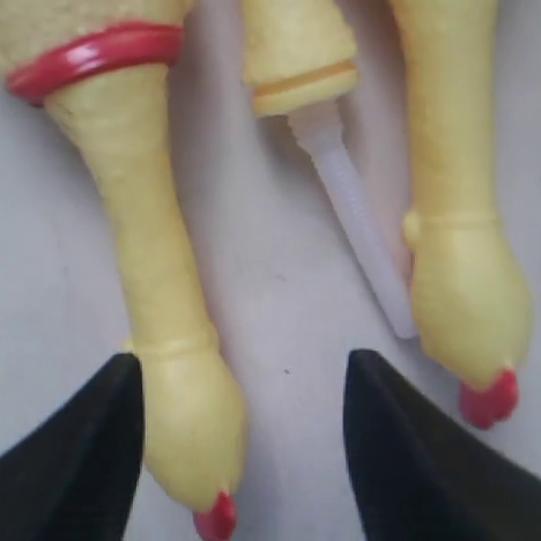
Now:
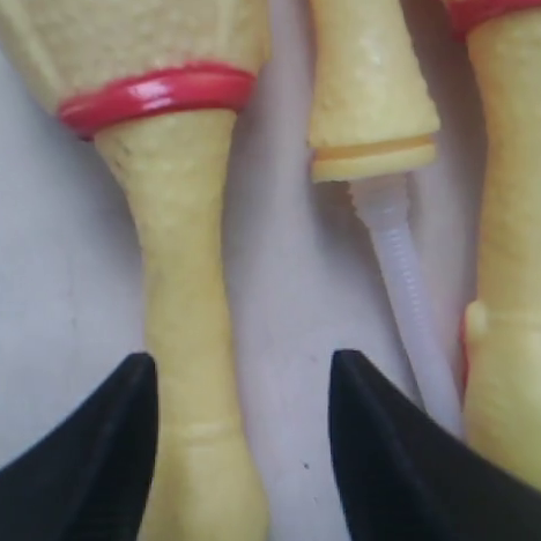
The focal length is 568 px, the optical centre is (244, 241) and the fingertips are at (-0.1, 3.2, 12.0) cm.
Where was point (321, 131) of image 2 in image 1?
[250, 69]
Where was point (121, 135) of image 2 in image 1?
[62, 99]
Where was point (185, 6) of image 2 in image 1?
out of view
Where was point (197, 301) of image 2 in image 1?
[156, 237]
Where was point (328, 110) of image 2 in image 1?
[254, 48]
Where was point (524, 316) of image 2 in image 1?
[448, 217]
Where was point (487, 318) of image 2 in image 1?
[420, 223]
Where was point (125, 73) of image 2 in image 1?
[53, 43]
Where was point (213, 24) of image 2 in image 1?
out of view
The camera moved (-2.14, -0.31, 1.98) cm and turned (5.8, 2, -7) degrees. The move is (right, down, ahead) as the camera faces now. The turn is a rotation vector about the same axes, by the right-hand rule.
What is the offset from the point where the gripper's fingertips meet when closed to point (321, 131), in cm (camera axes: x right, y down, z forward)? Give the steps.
In image 1: (250, 69)
Lens distortion: small
Without the rotation = (250, 69) rotated by (-5.8, -2, 7) degrees = (247, 131)
Disparity in x = 247 - 321 = -74 px
Pixels from centre = 247 - 244 = 3 px
Depth = (focal length · move right - pixels from centre · move ahead) / disparity = (568 · (-2.14) - 3 · 1.98) / (-74) = (-1215.52 - 5.94) / (-74) = -1221.46 / (-74) = 16.5 cm
Right of the camera = (x - centre x) · depth / focal length = (321 - 244) · 16.5 / 568 = 2.2 cm
Down from the camera = (y - centre y) · depth / focal length = (131 - 241) · 16.5 / 568 = -3.2 cm
Offset = (right, down, depth) - fingertips = (2.2, -3.2, 16.5) - (-0.1, 3.2, 12.0) = (2.3, -6.4, 4.5) cm
Between the fingers? no
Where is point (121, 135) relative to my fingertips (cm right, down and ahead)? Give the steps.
In image 1: (62, 99)
Lens distortion: small
Without the rotation = (62, 99) rotated by (-5.8, -2, 7) degrees = (59, 136)
Disparity in x = 59 - 121 = -62 px
Pixels from centre = 59 - 244 = -185 px
Depth = (focal length · move right - pixels from centre · move ahead) / disparity = (568 · (-2.14) - (-185) · 1.98) / (-62) = (-1215.52 - (-366.3)) / (-62) = -849.22 / (-62) = 13.7 cm
Right of the camera = (x - centre x) · depth / focal length = (121 - 244) · 13.7 / 568 = -3.0 cm
Down from the camera = (y - centre y) · depth / focal length = (135 - 241) · 13.7 / 568 = -2.6 cm
Offset = (right, down, depth) - fingertips = (-3.0, -2.6, 13.7) - (-0.1, 3.2, 12.0) = (-2.9, -5.8, 1.7) cm
Between the fingers? no
